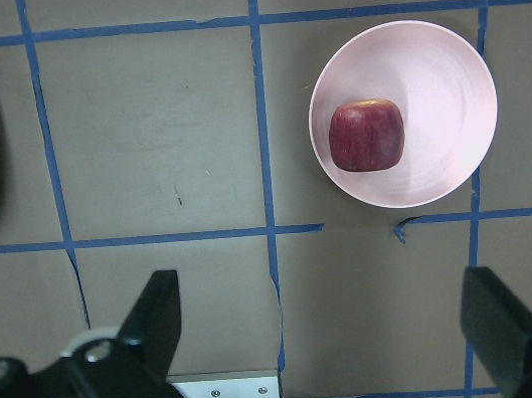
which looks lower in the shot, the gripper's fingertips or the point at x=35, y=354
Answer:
The point at x=35, y=354.
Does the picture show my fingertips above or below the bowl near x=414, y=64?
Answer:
Below.
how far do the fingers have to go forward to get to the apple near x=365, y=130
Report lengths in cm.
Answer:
About 29.5 centimetres.
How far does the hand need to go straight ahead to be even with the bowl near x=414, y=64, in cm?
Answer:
About 36.3 centimetres.
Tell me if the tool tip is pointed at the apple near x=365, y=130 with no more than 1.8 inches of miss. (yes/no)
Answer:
No.
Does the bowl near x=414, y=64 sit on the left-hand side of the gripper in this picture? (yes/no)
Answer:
No.
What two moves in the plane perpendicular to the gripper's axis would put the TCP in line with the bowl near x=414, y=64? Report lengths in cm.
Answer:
11.6 centimetres to the right, 7.4 centimetres up.
